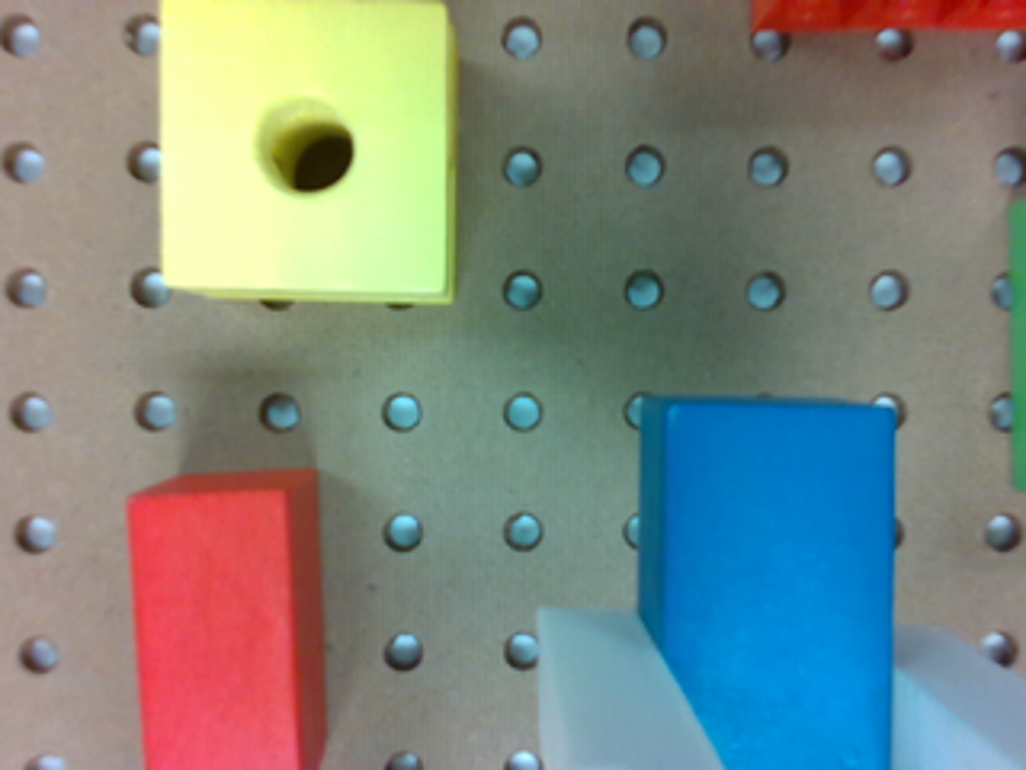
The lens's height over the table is 20.5 cm.
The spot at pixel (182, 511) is 3.0 cm above the table.
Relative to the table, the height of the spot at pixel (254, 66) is 3.2 cm.
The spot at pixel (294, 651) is 2.8 cm above the table.
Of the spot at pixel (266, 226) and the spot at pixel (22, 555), the spot at pixel (266, 226) is higher.
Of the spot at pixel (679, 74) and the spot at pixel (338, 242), the spot at pixel (338, 242) is higher.
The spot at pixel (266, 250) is 3.1 cm above the table.
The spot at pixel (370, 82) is 3.1 cm above the table.
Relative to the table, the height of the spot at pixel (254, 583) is 3.0 cm.
